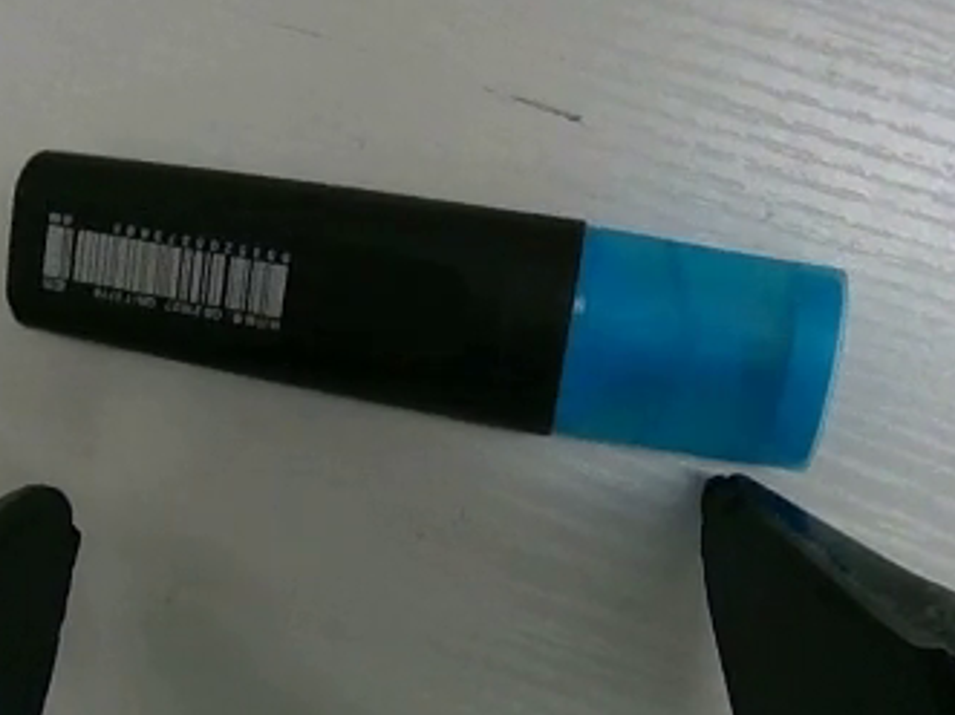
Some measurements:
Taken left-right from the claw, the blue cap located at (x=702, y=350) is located 4 centimetres to the right.
